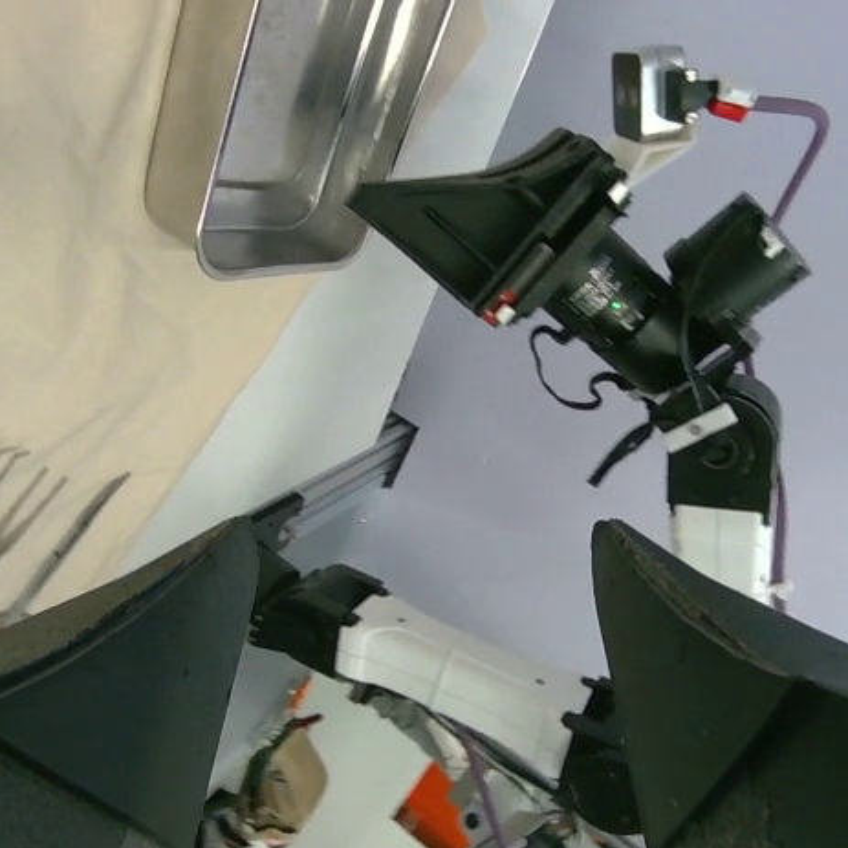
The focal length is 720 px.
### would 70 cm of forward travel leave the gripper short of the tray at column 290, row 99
Nope

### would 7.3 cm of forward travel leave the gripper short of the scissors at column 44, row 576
Yep

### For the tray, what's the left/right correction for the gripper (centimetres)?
Left: 9.0 cm

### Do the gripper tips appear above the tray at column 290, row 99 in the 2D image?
Nope

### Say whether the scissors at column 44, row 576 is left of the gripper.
Yep

